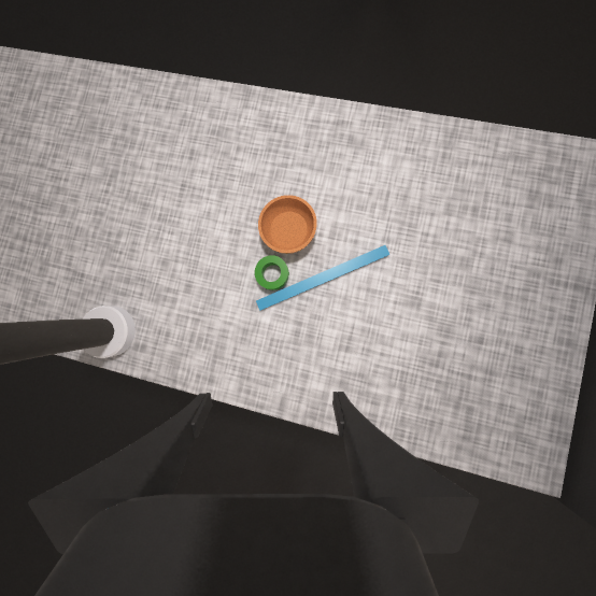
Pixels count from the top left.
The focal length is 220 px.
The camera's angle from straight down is 5 degrees.
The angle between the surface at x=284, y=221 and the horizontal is 0 degrees.
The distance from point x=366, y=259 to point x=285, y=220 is 153 millimeters.
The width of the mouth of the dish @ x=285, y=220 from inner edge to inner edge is 86 millimeters.
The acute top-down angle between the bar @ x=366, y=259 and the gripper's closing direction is 22 degrees.
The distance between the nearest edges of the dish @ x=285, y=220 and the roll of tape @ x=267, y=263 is 7 millimeters.
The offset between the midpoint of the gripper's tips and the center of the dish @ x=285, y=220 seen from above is 188 millimeters.
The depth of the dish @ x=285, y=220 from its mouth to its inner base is 25 millimeters.
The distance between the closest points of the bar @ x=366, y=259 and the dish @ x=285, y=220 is 47 millimeters.
